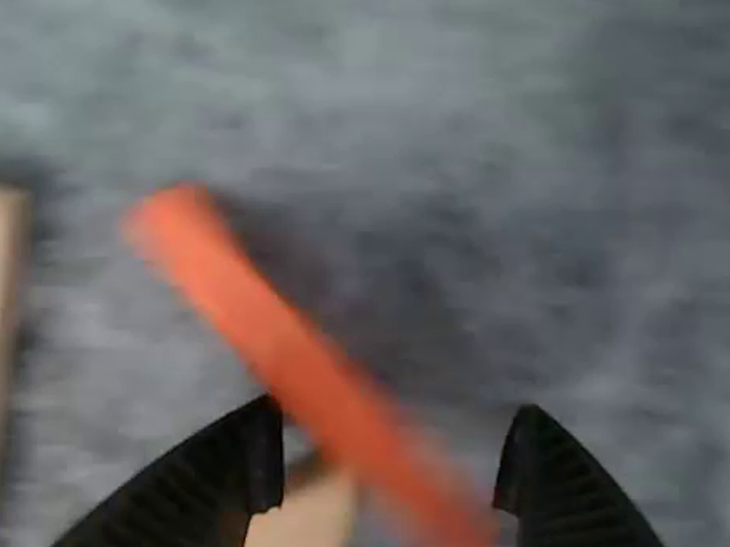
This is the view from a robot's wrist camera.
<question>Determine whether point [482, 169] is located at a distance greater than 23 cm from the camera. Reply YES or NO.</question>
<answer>NO.</answer>
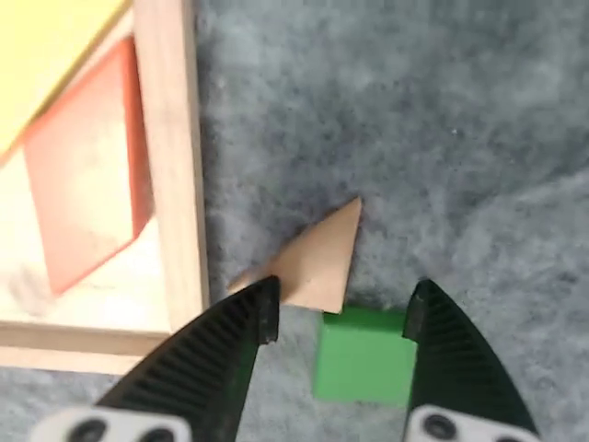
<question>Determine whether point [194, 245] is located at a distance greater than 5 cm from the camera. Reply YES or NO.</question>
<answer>YES.</answer>
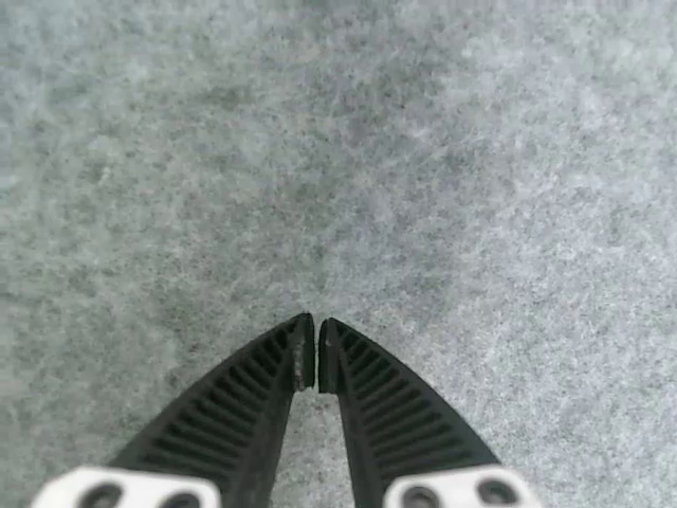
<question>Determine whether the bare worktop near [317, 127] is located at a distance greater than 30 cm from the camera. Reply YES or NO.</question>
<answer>NO.</answer>
